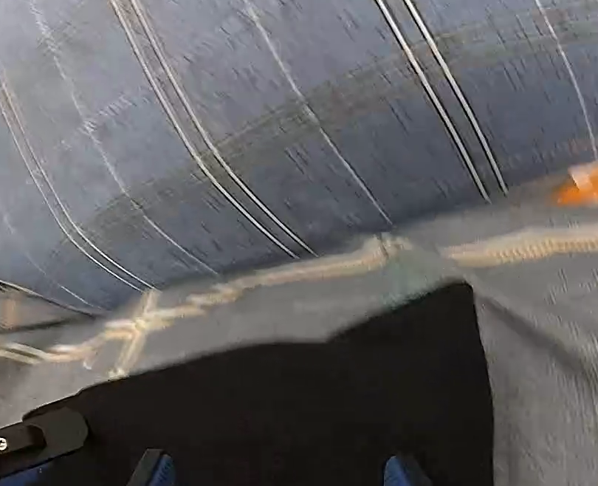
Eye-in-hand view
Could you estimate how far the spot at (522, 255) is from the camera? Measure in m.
0.216 metres
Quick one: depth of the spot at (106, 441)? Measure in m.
0.164 metres
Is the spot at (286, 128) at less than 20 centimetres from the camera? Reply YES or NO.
NO
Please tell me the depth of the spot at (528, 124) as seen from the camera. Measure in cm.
24.7 centimetres
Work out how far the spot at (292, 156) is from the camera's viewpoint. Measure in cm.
29.6 centimetres
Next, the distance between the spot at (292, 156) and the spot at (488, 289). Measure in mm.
152 millimetres
